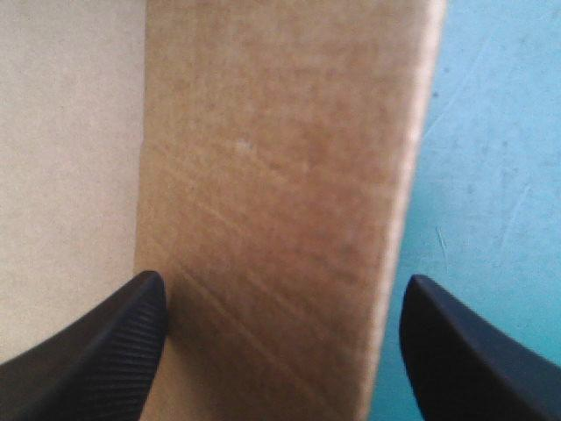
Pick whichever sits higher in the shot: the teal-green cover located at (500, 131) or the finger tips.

The teal-green cover located at (500, 131).

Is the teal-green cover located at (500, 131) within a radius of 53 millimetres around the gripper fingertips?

No.

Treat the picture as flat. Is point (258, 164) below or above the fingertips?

Above.

